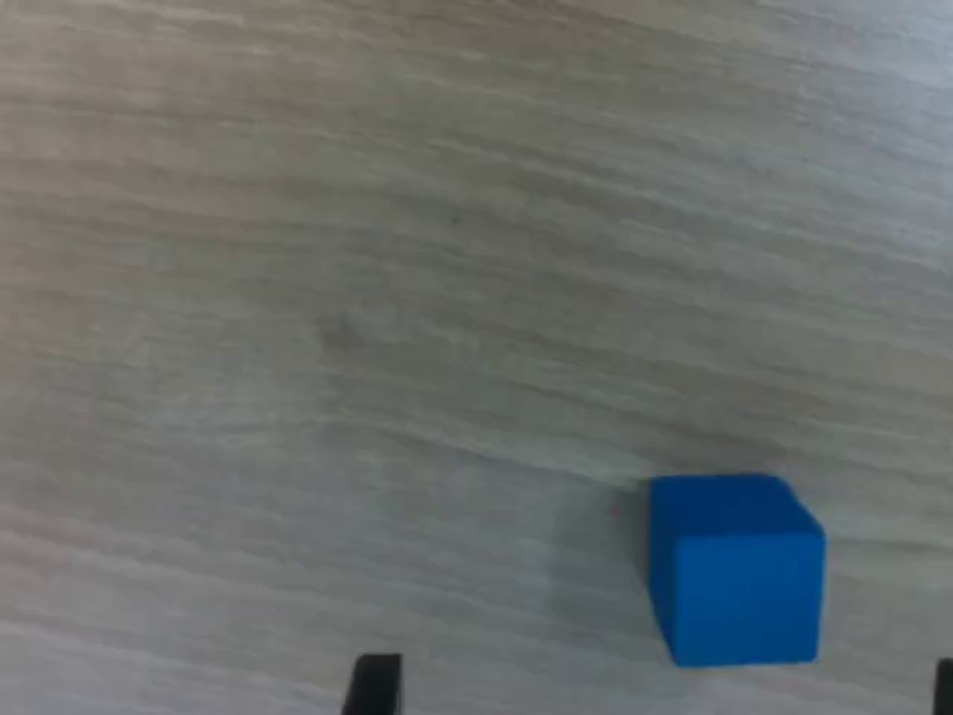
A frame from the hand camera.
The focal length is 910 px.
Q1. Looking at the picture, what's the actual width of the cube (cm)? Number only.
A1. 3.2

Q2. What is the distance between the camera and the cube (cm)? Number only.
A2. 15.5

